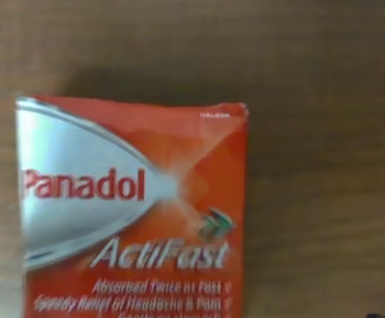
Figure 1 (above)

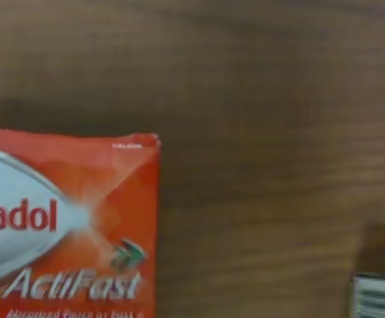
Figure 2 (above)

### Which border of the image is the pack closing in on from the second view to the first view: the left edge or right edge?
right edge

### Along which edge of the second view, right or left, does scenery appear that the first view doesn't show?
right

